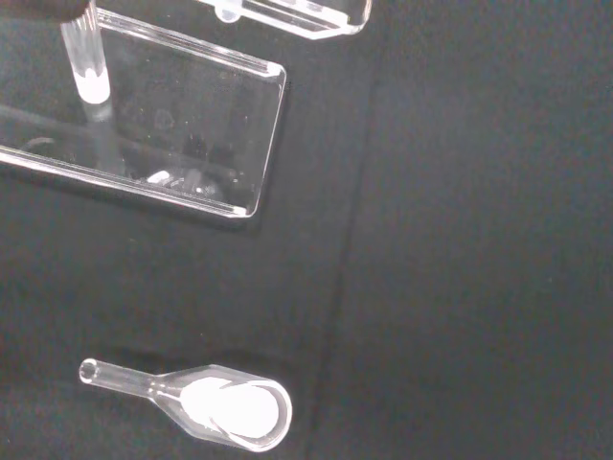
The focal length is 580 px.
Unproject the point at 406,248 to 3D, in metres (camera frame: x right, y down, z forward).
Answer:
(0.059, 0.011, 0.354)

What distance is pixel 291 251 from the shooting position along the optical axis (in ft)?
1.098

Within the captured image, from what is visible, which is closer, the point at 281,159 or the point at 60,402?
the point at 60,402

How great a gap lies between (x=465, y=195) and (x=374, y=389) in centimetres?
13.5

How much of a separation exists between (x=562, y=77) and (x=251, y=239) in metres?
0.251

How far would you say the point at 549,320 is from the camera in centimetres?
36.9

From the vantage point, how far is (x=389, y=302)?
344 mm

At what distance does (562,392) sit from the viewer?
36.1 centimetres

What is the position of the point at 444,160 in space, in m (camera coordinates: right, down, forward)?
(0.086, -0.045, 0.373)

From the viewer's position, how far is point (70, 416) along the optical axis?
28.9 cm

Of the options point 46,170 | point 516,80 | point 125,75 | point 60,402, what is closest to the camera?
point 60,402

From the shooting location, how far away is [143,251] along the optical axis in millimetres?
314

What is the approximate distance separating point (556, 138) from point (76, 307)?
0.318m

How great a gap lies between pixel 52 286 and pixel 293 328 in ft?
0.417

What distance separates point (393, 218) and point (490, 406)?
12.5cm

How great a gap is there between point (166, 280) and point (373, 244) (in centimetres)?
12.1

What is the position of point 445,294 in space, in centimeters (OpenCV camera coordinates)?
(8.2, 3.8, 35.4)

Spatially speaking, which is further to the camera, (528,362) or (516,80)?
(516,80)

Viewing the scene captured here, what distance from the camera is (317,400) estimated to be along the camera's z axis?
12.64 inches

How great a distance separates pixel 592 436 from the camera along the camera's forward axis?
36.0 centimetres

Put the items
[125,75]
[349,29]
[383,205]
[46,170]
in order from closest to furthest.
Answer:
1. [349,29]
2. [46,170]
3. [125,75]
4. [383,205]

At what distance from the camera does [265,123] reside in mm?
347

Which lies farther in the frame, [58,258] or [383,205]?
[383,205]
